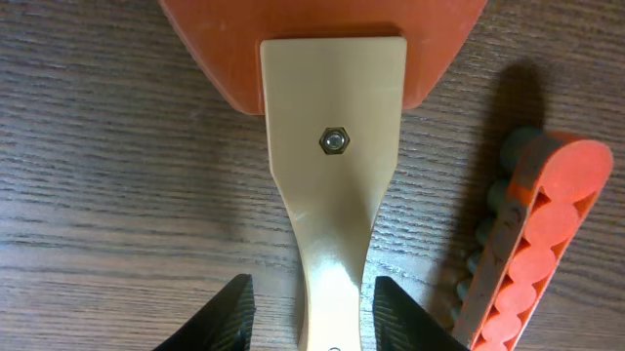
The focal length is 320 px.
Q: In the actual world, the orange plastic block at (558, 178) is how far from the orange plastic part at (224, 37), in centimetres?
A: 9.2 centimetres
